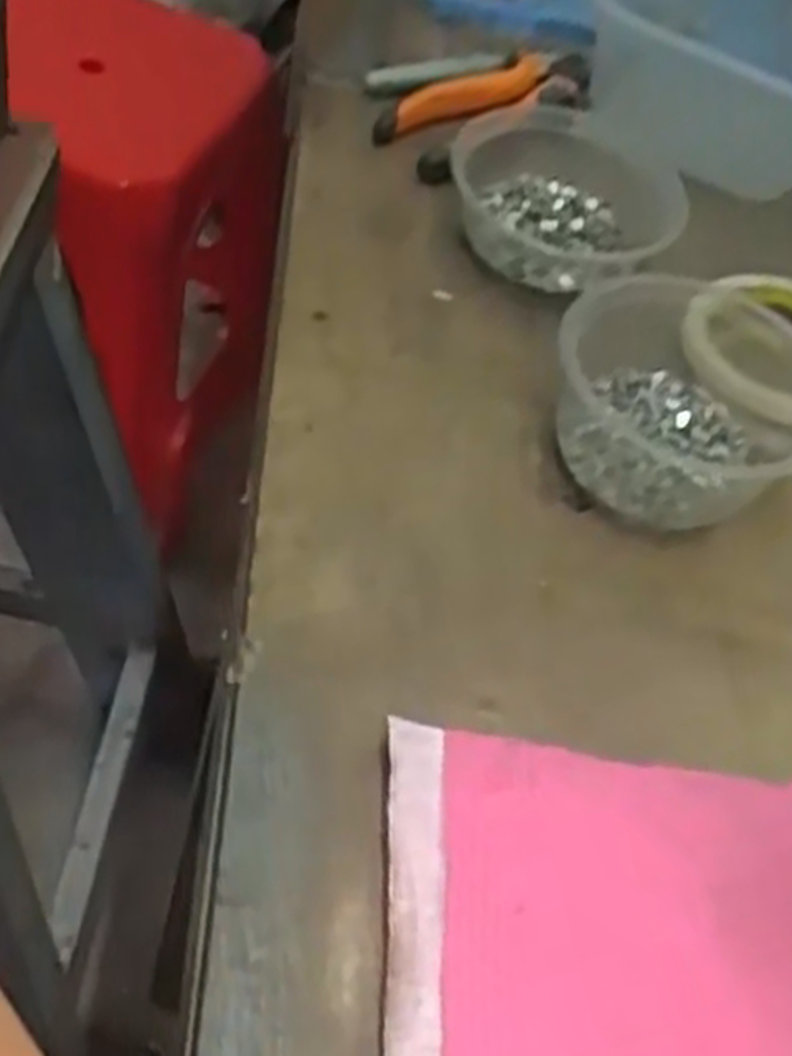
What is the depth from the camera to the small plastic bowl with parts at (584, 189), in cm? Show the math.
Edges: (458, 199), (689, 199)
Actual size across the view ~ 11.4 cm
Apparent size = 689 - 458 = 231 px
Focal length ~ 1240 px
Distance from the camera = focal length * actual size / apparent size = 1240 * 11.4 / 231 = 61.2 cm
